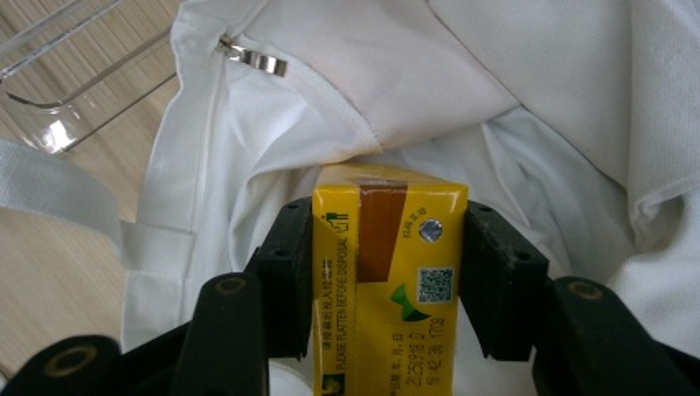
[request] what depth is the yellow carton at pixel 383,279 at
Answer in m. Round it. Tell me briefly.
[reply] About 0.08 m from the camera.
[request] what depth is the spot at 441,307 at
Answer in m. Round it. Tell me briefly.
[reply] About 0.08 m from the camera.
[request] what depth is the spot at 481,315 at
Answer in m. Round it. Tell me briefly.
[reply] About 0.08 m from the camera.
[request] what depth is the spot at 344,202 at
Answer in m. Round it. Tell me briefly.
[reply] About 0.08 m from the camera.
[request] what depth is the spot at 468,60 at
Answer in m. Round it. Tell me briefly.
[reply] About 0.17 m from the camera.
[request] what depth is the spot at 245,23 at
Answer in m. Round it. Tell me briefly.
[reply] About 0.18 m from the camera.
